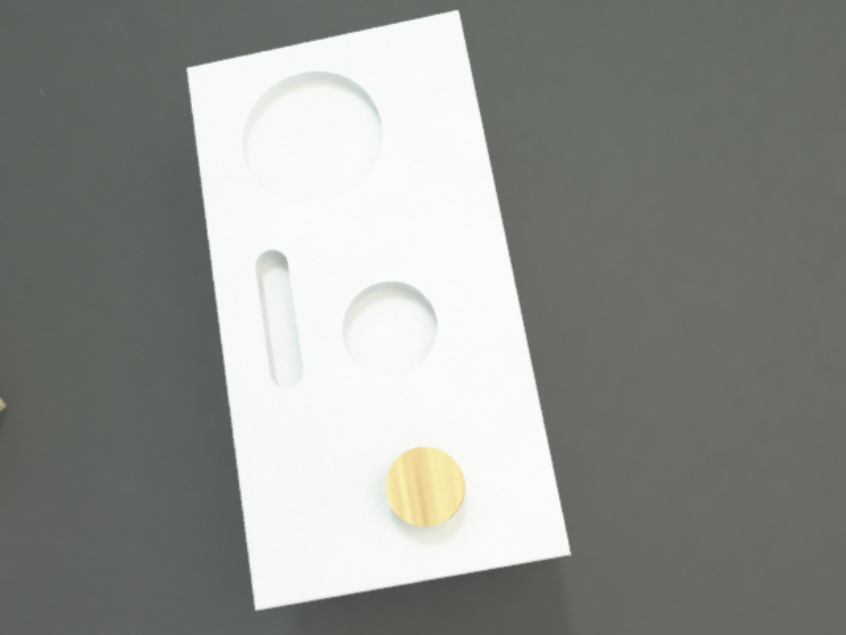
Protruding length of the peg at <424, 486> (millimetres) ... 8
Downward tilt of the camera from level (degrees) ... 77
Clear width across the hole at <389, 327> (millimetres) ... 26
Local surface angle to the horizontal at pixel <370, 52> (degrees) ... 0
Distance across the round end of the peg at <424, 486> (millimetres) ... 20
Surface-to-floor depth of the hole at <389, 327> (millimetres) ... 6
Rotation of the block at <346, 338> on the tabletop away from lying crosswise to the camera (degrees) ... 80
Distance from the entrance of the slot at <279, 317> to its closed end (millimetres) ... 7
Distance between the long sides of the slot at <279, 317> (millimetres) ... 9
